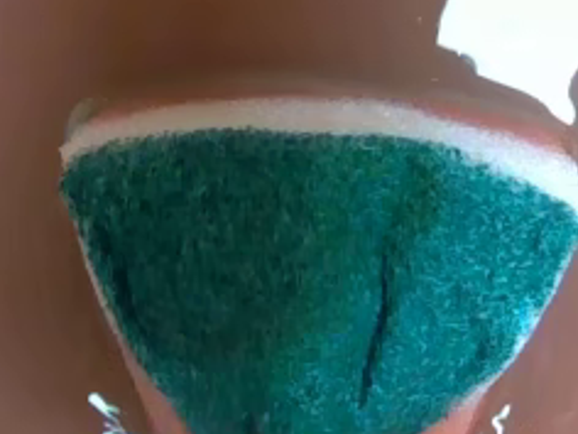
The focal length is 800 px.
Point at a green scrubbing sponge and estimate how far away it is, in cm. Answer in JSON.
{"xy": [329, 239], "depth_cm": 7.9}
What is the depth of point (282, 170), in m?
0.078
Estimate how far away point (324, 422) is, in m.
0.082
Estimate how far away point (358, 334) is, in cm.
8.1
